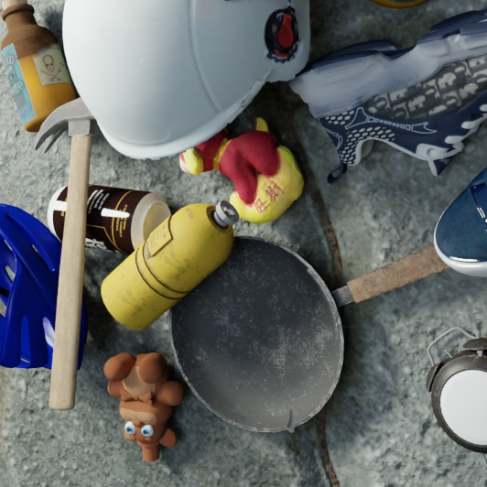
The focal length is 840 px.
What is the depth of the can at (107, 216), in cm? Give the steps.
Edges: (50, 199), (170, 215)
Physical span ~ 13.5 cm
Apparent span = sqrt((170 - 50)**2 + (215 - 199)**2) = 121 px
Depth = focal length * physical span / apparent span = 840 * 13.5 / 121 = 93.7 cm
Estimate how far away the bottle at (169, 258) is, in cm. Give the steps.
Edges: (110, 314), (233, 207)
Physical span ~ 16.6 cm
Apparent span = sqrt((233 - 110)**2 + (314 - 207)**2) = 163 px
Depth = focal length * physical span / apparent span = 840 * 16.6 / 163 = 85.5 cm
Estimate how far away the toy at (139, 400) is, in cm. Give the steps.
Edges: (119, 353), (156, 460)
Physical span ~ 12.6 cm
Apparent span = sqrt((156 - 119)**2 + (460 - 353)**2) = 113 px
Depth = focal length * physical span / apparent span = 840 * 12.6 / 113 = 93.7 cm
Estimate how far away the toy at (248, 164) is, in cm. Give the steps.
Edges: (215, 134), (282, 214)
Physical span ~ 10.6 cm
Apparent span = sqrt((282 - 215)**2 + (214 - 134)**2) = 104 px
Depth = focal length * physical span / apparent span = 840 * 10.6 / 104 = 85.6 cm
